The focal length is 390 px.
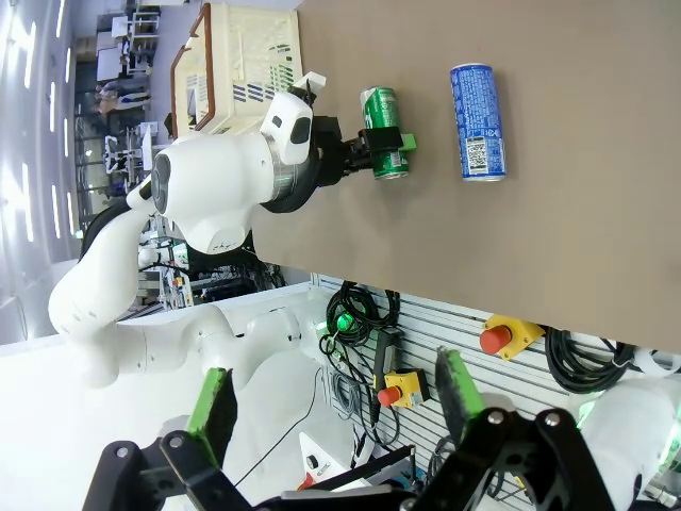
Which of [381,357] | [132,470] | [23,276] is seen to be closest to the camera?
[132,470]

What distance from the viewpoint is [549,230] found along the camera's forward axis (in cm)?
38.9

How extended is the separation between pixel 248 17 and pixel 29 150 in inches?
184.76

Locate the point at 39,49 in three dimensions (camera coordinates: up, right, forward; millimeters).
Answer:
(2913, -4125, 3505)

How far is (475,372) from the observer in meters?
0.687

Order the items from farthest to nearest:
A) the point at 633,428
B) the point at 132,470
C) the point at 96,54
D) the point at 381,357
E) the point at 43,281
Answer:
the point at 96,54
the point at 43,281
the point at 381,357
the point at 633,428
the point at 132,470

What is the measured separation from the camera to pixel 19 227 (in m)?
3.136

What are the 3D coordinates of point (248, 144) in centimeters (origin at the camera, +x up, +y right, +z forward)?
(13.4, -10.4, 41.6)

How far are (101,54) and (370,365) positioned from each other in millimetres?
7356

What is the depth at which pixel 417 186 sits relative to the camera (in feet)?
1.804

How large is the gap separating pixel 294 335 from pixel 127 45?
7.145 meters

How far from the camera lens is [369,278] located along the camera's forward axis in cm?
68.6

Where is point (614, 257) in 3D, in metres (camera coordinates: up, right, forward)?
(0.005, 0.284, 0.327)

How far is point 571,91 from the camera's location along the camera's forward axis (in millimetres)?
327

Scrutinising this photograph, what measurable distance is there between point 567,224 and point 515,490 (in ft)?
1.836

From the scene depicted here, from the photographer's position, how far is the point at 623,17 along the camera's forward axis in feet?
0.821

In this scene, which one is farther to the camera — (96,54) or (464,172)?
(96,54)

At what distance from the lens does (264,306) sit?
191.6 cm

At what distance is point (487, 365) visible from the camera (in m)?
0.657

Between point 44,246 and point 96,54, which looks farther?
point 96,54

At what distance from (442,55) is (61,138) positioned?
6.708 m

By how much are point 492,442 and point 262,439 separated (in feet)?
6.996

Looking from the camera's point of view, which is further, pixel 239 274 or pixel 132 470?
pixel 239 274
